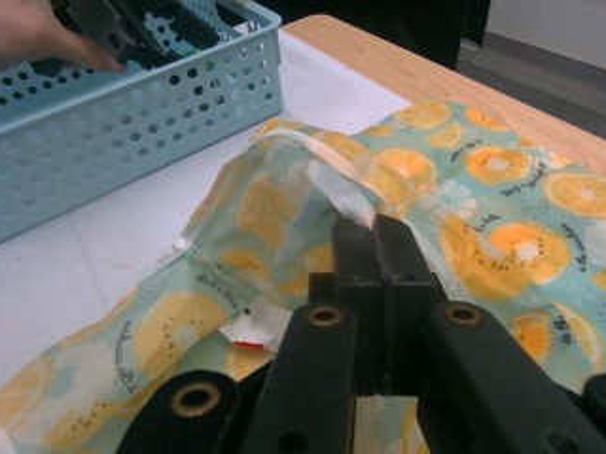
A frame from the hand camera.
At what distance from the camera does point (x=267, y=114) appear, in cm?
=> 38.5
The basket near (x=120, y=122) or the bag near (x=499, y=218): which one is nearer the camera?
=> bag
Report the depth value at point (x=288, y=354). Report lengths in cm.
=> 6.3
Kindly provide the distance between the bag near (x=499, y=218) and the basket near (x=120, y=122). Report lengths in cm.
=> 27.8
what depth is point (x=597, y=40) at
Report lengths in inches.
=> 52.3
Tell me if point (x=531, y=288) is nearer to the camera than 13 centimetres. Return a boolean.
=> False
